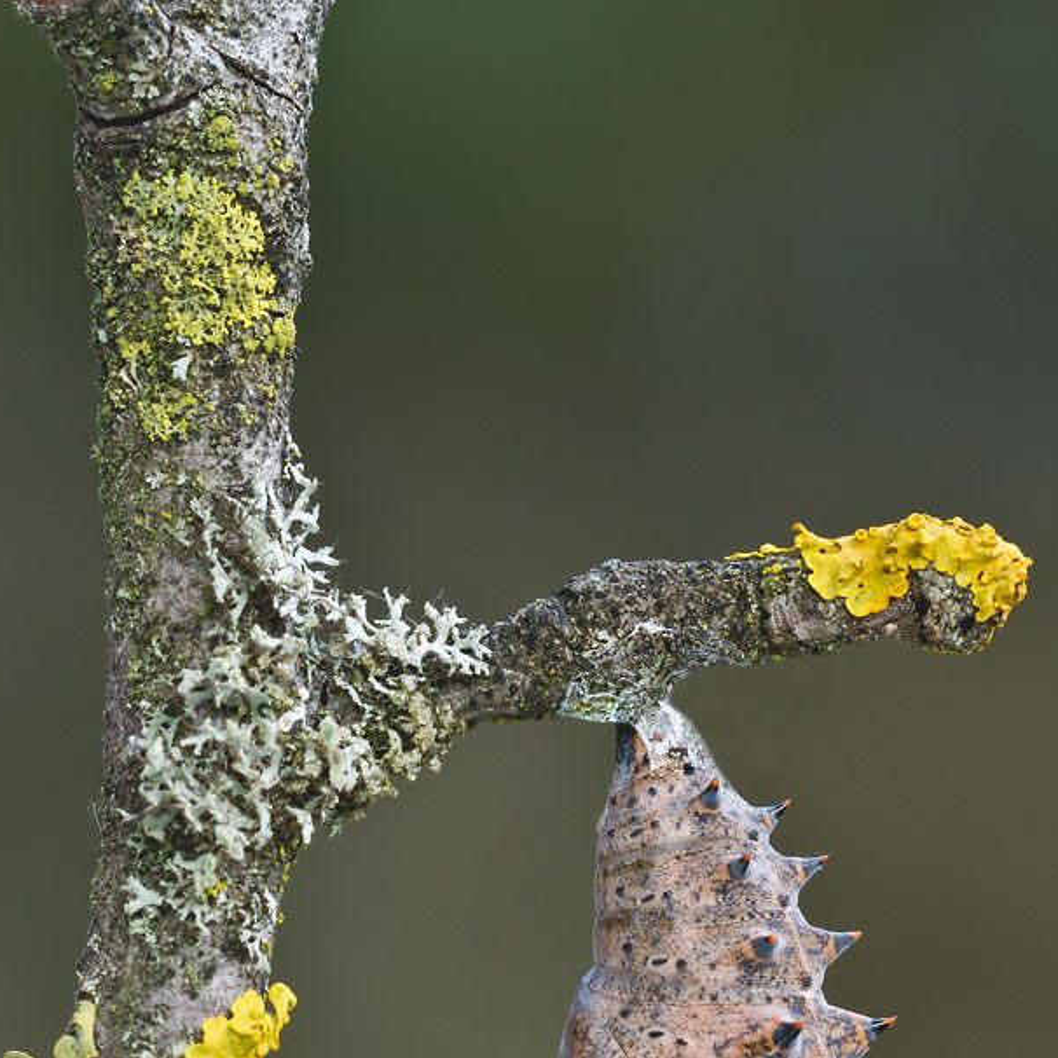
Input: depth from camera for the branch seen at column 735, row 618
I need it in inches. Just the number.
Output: 3.7
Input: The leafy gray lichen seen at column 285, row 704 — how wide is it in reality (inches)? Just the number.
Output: 0.3
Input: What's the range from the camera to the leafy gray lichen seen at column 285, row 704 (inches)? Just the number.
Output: 3.5
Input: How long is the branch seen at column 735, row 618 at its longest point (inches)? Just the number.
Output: 0.8
